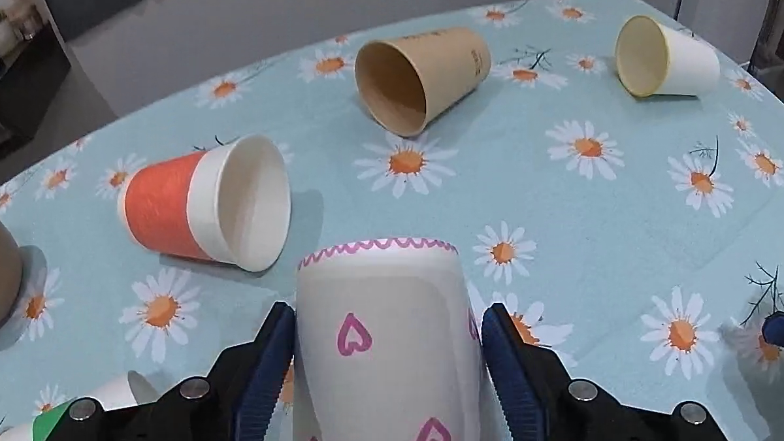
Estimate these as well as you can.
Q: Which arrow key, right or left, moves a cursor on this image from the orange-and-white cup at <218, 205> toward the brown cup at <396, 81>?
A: Right.
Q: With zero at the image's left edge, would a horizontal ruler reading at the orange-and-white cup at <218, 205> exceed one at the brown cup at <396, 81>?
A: No.
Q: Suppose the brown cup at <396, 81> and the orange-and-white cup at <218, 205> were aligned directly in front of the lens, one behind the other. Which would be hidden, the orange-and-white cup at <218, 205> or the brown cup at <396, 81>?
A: The brown cup.
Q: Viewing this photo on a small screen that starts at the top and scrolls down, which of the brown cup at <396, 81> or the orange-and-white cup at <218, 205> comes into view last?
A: The orange-and-white cup.
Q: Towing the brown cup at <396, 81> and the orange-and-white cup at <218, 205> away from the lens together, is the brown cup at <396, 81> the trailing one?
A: No.
